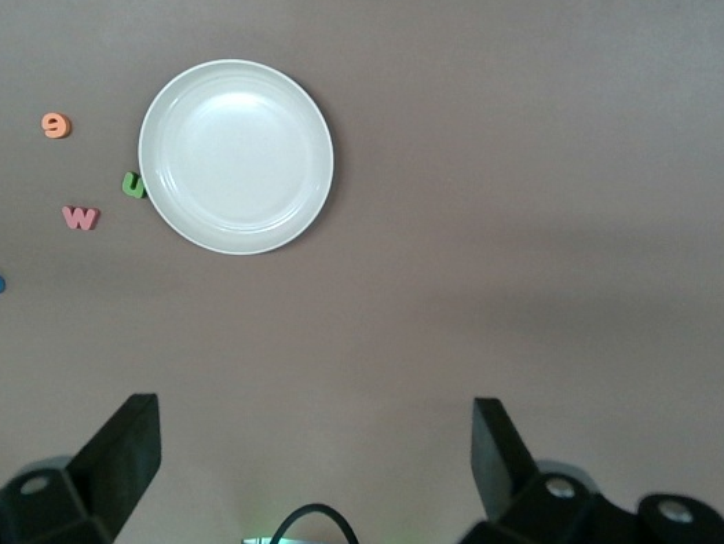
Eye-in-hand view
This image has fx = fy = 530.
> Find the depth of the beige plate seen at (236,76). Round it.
Somewhere near 21 in.
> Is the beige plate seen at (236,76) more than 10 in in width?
no
